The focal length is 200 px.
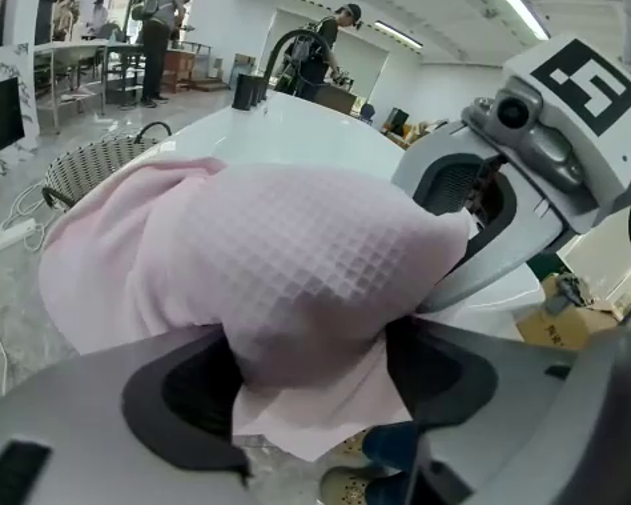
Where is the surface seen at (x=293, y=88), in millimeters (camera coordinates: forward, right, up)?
(1566, -217, 1581)

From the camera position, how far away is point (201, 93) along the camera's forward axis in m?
2.90

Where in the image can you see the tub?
(288, 116)

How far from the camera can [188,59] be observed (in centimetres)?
225.7

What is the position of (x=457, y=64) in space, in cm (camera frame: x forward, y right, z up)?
(287.9, 337.0, 424.4)

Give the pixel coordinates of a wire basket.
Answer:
(87, 165)

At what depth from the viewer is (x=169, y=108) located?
185.6 cm

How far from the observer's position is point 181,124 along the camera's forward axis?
5.337 feet

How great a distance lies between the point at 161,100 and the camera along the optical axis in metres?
1.92

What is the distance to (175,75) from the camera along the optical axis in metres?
2.27

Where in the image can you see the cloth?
(288,272)

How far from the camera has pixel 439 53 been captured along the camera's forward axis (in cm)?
296.1

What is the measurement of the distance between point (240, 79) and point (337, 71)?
181.0 centimetres

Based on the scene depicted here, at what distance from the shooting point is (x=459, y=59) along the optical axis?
265.2 centimetres
